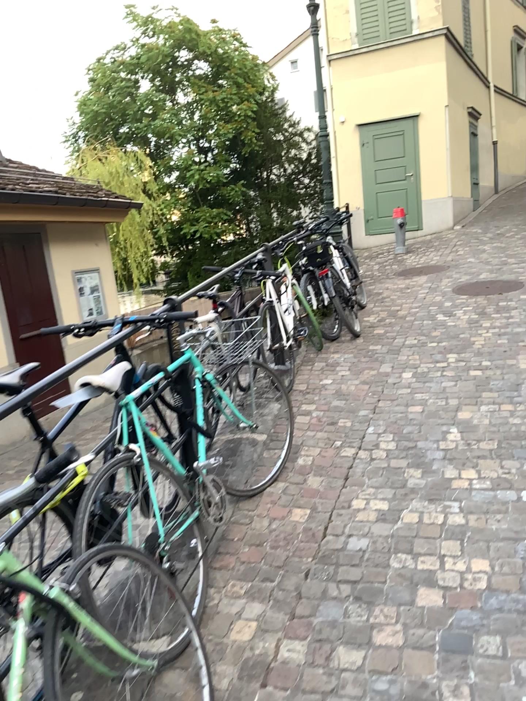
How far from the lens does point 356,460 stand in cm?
313

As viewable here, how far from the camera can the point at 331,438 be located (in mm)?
3432

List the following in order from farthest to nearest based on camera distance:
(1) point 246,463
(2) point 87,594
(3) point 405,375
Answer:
(3) point 405,375
(1) point 246,463
(2) point 87,594

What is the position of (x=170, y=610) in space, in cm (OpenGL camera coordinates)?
(-34, -93, -208)

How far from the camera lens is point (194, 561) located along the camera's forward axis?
2.34 metres

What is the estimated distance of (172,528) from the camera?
2.11 meters

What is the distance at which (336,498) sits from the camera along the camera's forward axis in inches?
110

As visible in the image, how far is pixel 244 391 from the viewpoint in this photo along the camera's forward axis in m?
3.11

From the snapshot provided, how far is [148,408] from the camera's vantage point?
231 centimetres

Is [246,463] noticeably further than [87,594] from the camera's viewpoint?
Yes

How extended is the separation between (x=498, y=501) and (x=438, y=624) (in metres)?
0.84

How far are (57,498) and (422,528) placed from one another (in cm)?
149

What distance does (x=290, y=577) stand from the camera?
2.28 meters

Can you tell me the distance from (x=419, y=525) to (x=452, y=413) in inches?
48.2

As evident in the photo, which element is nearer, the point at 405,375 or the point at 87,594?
the point at 87,594

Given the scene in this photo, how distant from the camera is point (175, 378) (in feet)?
8.44

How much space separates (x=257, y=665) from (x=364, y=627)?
378 mm

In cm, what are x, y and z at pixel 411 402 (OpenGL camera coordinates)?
(95, -35, -379)

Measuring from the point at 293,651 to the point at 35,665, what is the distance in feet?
2.61

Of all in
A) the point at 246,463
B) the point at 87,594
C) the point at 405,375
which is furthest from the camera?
the point at 405,375

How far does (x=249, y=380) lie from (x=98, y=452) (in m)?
1.19

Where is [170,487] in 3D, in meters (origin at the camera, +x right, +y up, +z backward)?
(-0.35, -0.52, -2.18)
